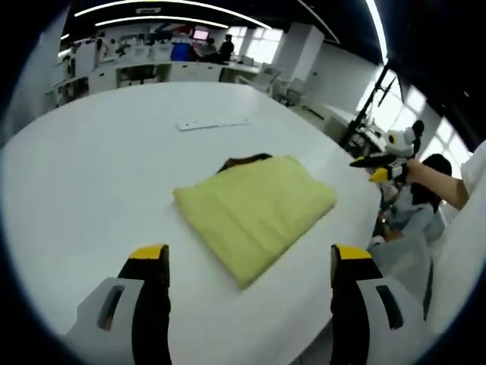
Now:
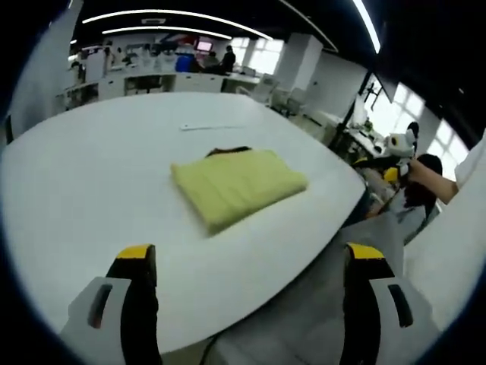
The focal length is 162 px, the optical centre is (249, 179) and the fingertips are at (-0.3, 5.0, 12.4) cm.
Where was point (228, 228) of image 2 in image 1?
[260, 276]
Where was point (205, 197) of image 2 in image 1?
[228, 241]
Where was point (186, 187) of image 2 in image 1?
[199, 225]
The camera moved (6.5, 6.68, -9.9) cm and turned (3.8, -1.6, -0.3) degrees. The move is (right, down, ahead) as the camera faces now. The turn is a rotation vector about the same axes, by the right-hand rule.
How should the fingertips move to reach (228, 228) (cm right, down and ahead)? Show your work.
Same point in image 1: (260, 276)
Lens distortion: too large to triangulate
Depth by eye ≈ 30.6 cm
Right of the camera ≈ -4.0 cm
Down from the camera ≈ 9.6 cm
From the fingertips = (right, down, depth) − fingertips = (-4.0, 9.6, 30.6) − (-0.3, 5.0, 12.4) = (-3.7, 4.6, 18.2) cm
Between the fingers? no
